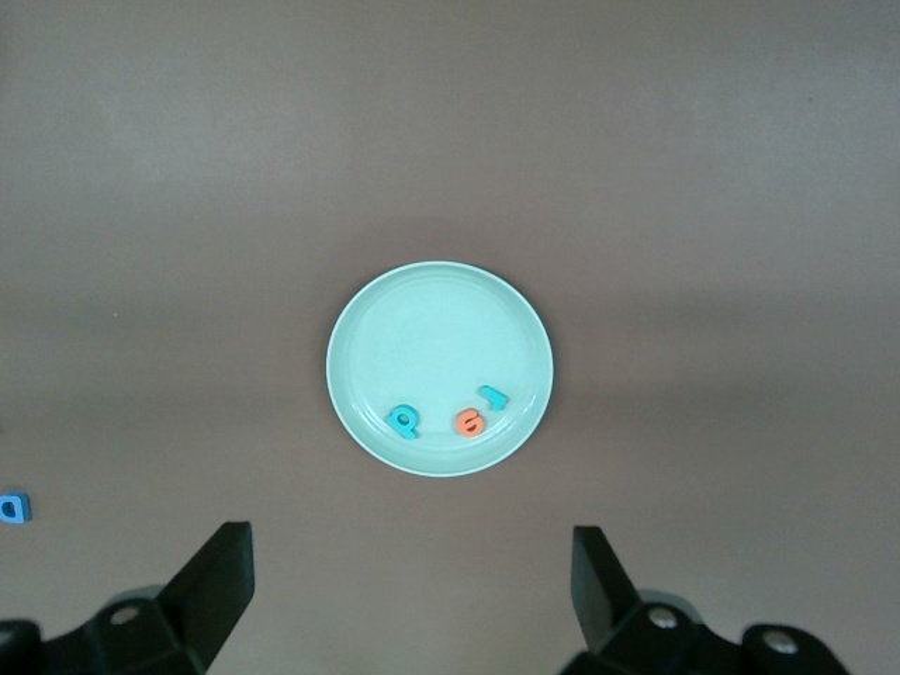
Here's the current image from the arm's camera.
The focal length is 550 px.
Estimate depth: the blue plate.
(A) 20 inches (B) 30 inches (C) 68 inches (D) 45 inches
(A)
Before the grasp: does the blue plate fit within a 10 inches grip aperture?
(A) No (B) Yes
(B)
